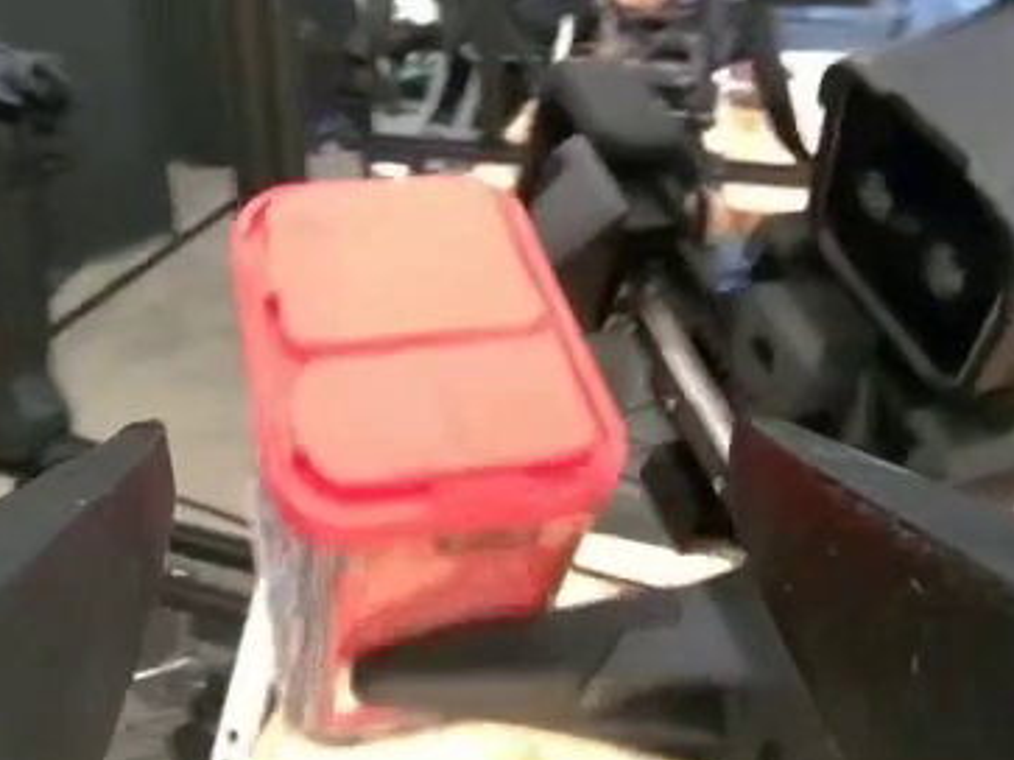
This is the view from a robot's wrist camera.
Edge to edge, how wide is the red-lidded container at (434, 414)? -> 44 millimetres.
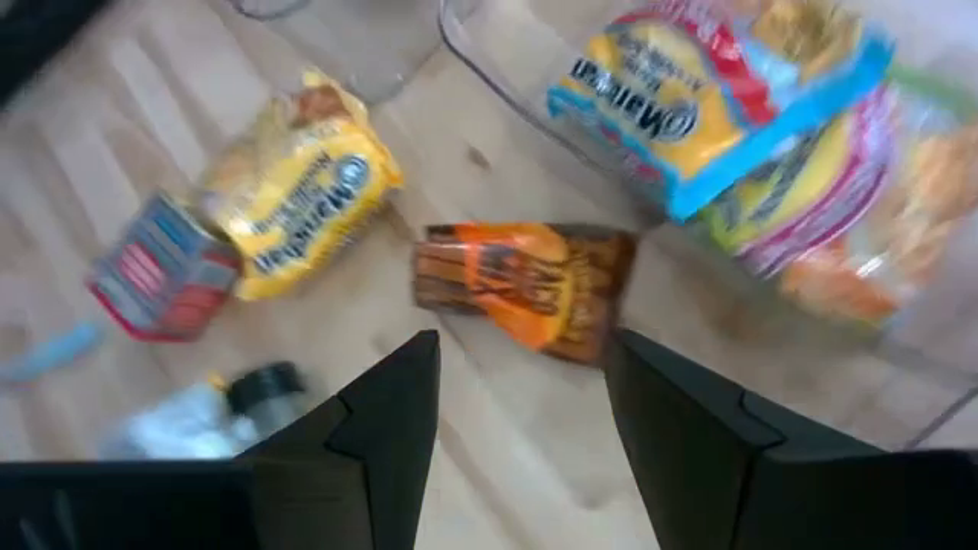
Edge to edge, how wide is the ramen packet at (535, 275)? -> 63 millimetres.
